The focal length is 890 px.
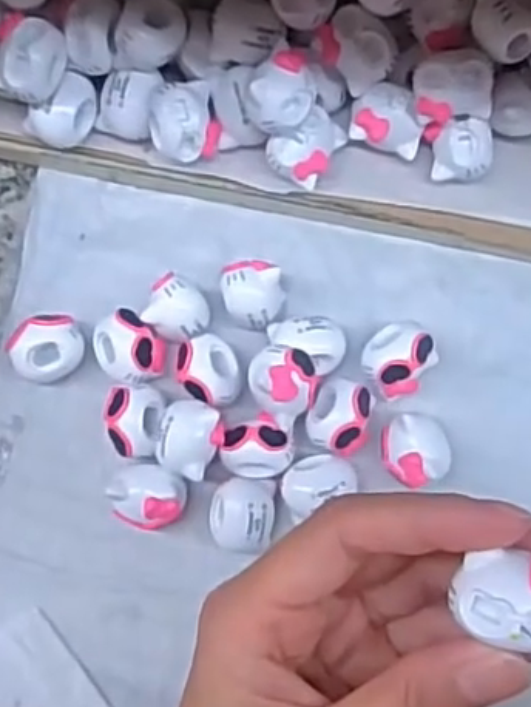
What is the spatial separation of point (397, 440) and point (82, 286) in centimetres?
12.8

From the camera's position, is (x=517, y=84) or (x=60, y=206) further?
(x=60, y=206)

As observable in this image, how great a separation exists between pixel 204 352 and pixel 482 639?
153 mm

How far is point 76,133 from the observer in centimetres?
32.0

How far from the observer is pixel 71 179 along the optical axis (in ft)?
1.114

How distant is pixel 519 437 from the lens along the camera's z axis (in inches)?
12.23

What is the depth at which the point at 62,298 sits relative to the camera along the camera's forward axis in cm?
33.0

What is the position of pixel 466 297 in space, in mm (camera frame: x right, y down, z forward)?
(73, -20, 322)

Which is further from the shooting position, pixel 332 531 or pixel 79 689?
pixel 79 689

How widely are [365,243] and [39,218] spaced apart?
0.120 meters

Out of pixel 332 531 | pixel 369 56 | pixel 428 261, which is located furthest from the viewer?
pixel 428 261

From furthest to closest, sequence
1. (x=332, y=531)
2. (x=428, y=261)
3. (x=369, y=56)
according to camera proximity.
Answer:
(x=428, y=261)
(x=369, y=56)
(x=332, y=531)

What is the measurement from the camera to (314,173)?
1.015ft

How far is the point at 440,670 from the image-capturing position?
0.601 feet

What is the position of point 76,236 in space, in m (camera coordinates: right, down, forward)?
(-0.069, -0.043, 0.336)

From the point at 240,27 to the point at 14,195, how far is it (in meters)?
0.108

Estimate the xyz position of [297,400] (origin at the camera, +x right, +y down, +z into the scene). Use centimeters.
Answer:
(1.0, 1.6, 29.1)

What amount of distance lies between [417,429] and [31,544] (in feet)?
0.460

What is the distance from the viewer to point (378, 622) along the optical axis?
222 mm

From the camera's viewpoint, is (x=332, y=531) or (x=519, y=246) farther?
(x=519, y=246)

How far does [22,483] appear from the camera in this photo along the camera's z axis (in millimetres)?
318

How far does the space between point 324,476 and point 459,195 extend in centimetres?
11.0

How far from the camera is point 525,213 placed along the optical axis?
0.316 metres
